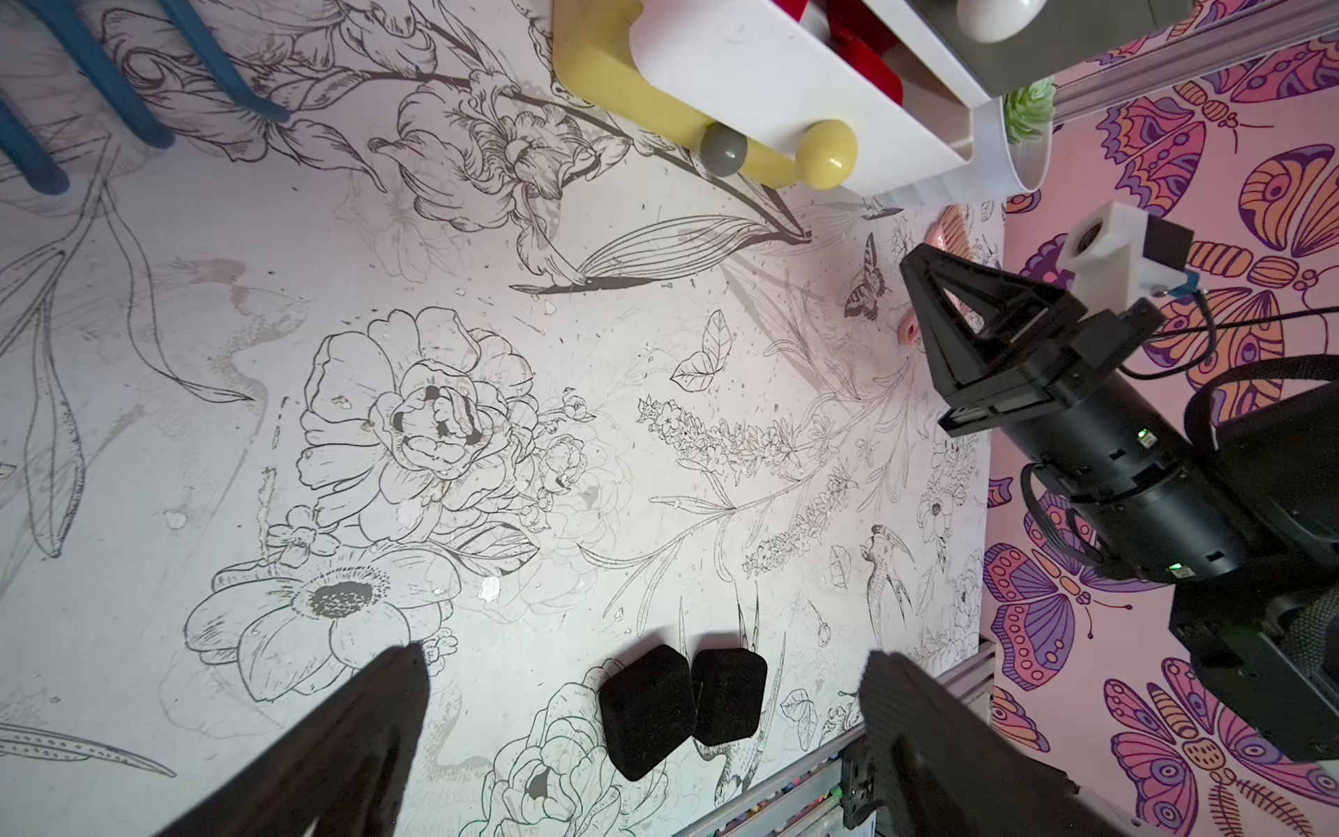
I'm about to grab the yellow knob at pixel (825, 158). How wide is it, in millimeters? Roughly 30mm.
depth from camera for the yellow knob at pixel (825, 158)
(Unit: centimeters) Around 23.4cm.
